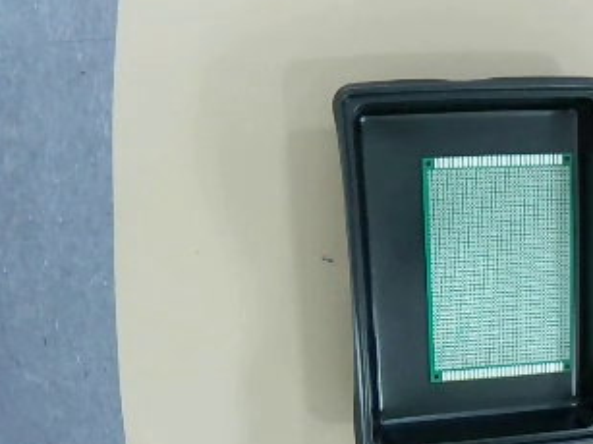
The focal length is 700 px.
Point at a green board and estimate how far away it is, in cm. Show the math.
Position in the image: (497, 211)
Edges: (497, 155), (505, 377)
Size in the image = sqrt((505 - 497)^2 + (377 - 155)^2) = 222 px
Physical size: about 11.9 cm
Distance from the camera = focal length * physical size / size in the image = 700 * 11.9 / 222 = 37.5 cm
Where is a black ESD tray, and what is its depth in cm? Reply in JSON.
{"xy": [412, 419], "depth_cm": 37.5}
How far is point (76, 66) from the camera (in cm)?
109.2
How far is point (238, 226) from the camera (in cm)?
34.6
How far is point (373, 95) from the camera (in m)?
0.304
